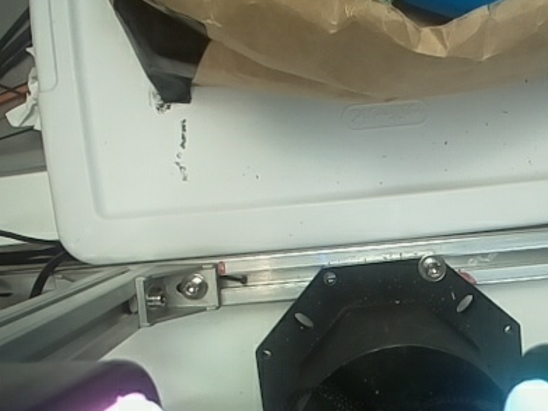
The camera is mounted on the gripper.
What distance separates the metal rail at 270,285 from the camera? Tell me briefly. Looks like 294 mm.
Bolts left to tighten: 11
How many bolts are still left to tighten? 11 bolts
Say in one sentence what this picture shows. A white plastic surface with brown paper on it sits beside a metal frame, with a black plate bolted on at the bottom.
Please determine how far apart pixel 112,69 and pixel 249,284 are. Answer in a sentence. It's about 167 mm.
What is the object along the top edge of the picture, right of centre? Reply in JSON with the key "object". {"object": "crumpled brown paper"}
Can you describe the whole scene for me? A white plastic lid or tray with rounded corners fills much of the view, with crumpled brown paper and something black lying on it and a few dark specks scattered about. Below it runs a silver metal rail with a bolted corner bracket and a black angular plate. Dark cables show at the left, and there are bright lights in the bottom corners.
